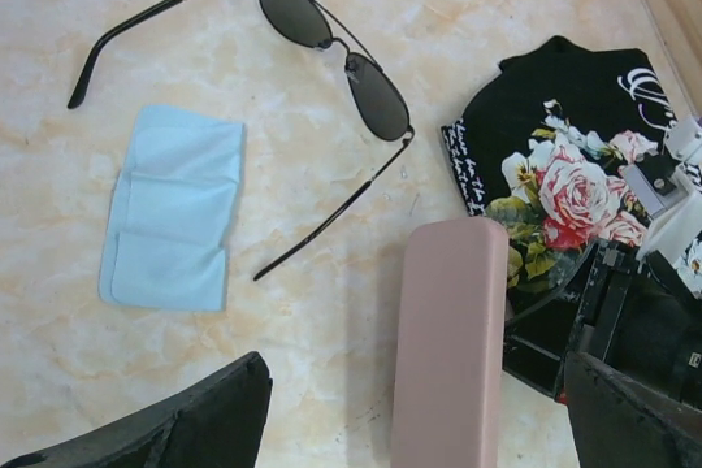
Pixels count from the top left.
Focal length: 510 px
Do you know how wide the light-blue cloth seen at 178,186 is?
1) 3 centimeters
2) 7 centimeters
2
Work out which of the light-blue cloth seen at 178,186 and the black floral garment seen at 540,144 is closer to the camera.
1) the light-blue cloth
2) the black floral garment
1
